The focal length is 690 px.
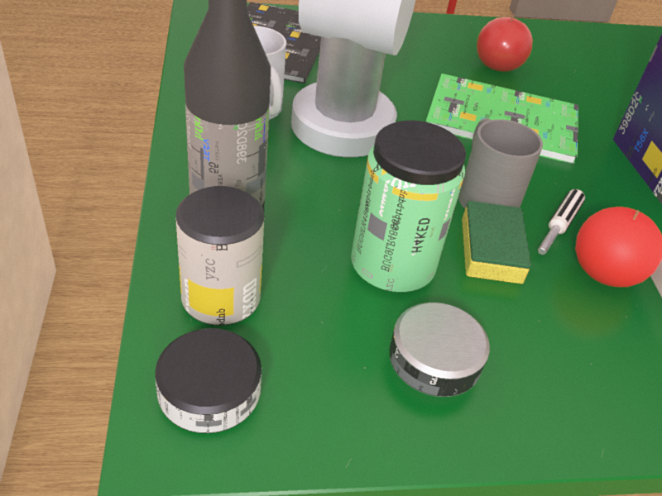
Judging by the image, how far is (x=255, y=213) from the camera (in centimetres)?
58.3

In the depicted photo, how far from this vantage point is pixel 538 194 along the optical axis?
0.83m

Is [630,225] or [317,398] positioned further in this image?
[630,225]

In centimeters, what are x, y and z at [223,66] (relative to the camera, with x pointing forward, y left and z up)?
(57.2, 9.0, 15.1)

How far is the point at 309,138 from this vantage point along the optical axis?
2.741ft

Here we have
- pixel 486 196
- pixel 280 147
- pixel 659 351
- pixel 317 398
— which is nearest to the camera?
pixel 317 398

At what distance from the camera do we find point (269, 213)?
75.2 cm

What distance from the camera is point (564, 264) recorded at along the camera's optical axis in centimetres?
74.2

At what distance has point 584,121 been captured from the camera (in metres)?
0.96

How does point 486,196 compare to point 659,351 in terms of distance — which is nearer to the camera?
point 659,351

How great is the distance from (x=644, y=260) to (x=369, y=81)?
35.7 centimetres

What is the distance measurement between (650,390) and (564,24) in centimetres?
77.0

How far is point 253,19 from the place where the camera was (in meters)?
1.06

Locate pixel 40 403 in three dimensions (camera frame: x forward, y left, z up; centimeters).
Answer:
(127.3, 53.7, -28.7)

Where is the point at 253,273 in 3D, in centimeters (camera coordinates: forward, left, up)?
(60.4, 6.8, -2.2)

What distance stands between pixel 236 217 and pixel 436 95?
0.47 meters

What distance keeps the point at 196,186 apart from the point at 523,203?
385 millimetres

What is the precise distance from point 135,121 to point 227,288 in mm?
1485

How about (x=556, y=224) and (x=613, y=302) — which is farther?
(x=556, y=224)

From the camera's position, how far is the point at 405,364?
590 mm

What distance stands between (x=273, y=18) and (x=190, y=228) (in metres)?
0.61

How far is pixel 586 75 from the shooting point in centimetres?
106.1

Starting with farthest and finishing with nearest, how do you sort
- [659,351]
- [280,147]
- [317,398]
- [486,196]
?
[280,147] > [486,196] > [659,351] > [317,398]
